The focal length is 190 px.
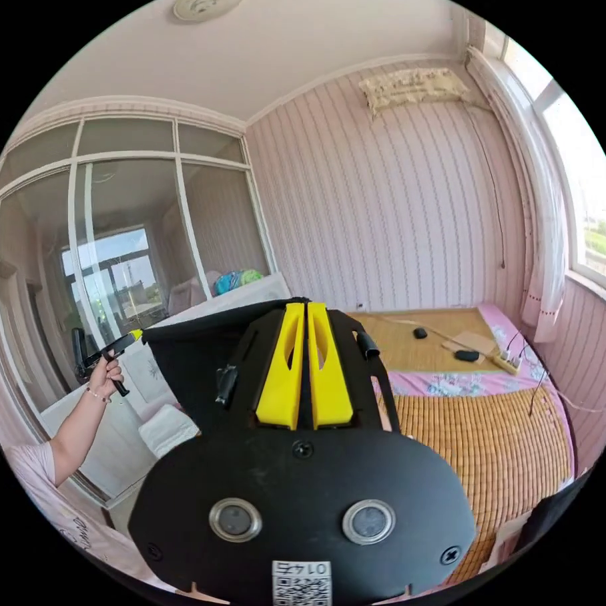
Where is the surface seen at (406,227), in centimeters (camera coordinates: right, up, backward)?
(97.1, 70.0, -150.6)

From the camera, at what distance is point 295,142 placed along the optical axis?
162.7cm

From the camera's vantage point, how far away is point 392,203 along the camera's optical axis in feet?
4.86

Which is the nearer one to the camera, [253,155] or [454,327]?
[454,327]

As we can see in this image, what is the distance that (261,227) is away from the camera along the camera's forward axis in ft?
7.29

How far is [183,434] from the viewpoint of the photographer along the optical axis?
78.4 cm

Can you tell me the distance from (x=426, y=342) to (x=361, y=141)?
6.151ft

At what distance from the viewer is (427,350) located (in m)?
1.09

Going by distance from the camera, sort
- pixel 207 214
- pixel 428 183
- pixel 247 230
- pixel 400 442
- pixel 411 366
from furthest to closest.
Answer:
pixel 247 230, pixel 207 214, pixel 428 183, pixel 411 366, pixel 400 442

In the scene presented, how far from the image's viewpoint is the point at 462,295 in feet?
4.68

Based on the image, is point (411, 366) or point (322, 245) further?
point (322, 245)

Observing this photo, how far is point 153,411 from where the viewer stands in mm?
942

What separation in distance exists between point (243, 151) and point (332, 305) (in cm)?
230.3

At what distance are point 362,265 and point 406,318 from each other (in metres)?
0.69

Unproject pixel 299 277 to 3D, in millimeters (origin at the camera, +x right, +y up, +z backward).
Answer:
(-47, 311, -2304)

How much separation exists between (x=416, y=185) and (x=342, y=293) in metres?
1.35

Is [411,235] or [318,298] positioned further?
[318,298]

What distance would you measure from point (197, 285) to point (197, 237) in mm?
506

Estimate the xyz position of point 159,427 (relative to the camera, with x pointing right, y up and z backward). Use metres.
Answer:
(-0.863, -0.749, -0.773)

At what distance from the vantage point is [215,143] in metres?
1.58

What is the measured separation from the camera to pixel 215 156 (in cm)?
161.8

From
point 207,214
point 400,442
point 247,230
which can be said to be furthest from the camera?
point 247,230

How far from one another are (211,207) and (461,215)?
96.95 inches
